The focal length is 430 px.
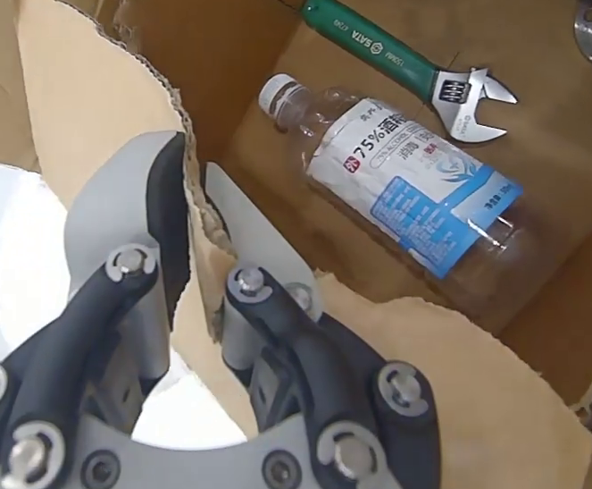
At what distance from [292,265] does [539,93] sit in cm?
21.7

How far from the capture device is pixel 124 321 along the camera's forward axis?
8.1 cm

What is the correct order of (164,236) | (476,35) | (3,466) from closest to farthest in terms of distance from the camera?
(3,466) < (164,236) < (476,35)

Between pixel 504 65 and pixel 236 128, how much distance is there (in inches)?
6.69

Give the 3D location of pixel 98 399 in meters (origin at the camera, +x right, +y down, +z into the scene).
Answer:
(-0.034, 0.028, 0.074)

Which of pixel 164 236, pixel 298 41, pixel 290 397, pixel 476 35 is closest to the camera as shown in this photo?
pixel 290 397

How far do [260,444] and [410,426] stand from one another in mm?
24

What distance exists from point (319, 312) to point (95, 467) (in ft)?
0.163

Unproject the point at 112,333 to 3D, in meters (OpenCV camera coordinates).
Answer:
(-0.034, 0.017, 0.079)

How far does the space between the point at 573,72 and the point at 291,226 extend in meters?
0.182

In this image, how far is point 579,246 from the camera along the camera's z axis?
10.04 inches

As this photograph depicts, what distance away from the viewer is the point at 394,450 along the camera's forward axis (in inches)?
2.83

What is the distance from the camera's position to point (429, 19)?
0.260 meters

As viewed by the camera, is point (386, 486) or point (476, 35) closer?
point (386, 486)

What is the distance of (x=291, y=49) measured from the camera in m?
0.289

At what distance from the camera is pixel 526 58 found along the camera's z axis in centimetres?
24.7

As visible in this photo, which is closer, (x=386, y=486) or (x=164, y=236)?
(x=386, y=486)

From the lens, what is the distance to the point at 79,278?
0.089 metres

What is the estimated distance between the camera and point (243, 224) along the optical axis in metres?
0.108

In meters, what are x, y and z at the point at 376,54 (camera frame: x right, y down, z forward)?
(0.050, -0.114, 0.260)

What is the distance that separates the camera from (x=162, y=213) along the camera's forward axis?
101mm

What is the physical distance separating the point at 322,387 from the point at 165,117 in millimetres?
80

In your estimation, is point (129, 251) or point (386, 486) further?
point (129, 251)
